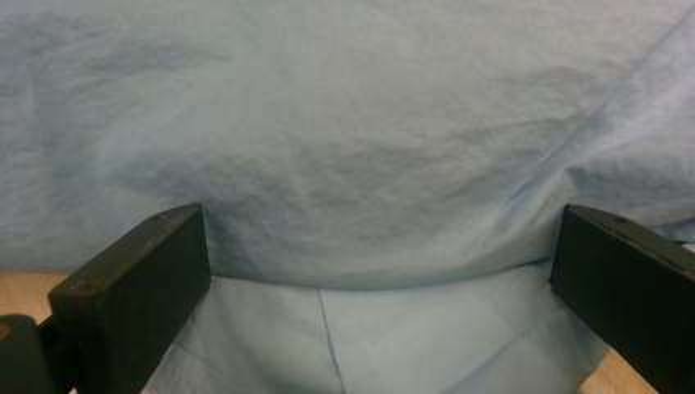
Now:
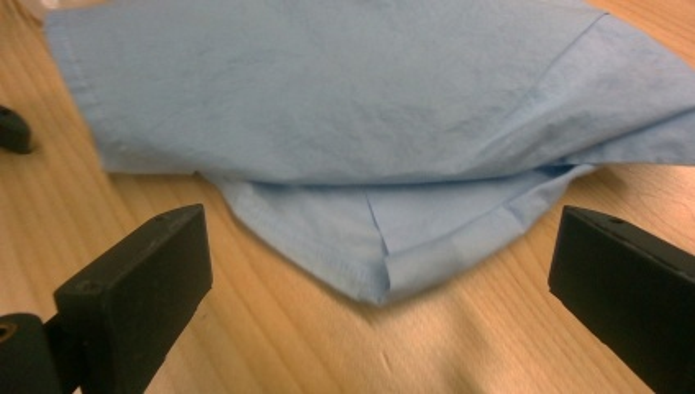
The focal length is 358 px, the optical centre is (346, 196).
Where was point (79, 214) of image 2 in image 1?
out of view
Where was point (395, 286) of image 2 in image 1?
out of view
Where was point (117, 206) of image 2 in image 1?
out of view
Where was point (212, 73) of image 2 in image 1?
out of view
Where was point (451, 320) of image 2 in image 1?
out of view
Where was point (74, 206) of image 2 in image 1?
out of view
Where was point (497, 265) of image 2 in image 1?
out of view
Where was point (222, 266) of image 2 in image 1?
out of view
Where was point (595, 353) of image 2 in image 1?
out of view
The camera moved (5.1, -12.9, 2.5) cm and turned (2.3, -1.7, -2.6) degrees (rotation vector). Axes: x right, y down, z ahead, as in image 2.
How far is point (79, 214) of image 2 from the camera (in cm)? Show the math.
Same point in image 1: out of view, so can't triangulate
Depth by eye ≈ 15.7 cm
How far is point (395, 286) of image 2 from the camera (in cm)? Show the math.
Same point in image 1: out of view, so can't triangulate
Depth by eye ≈ 11.7 cm
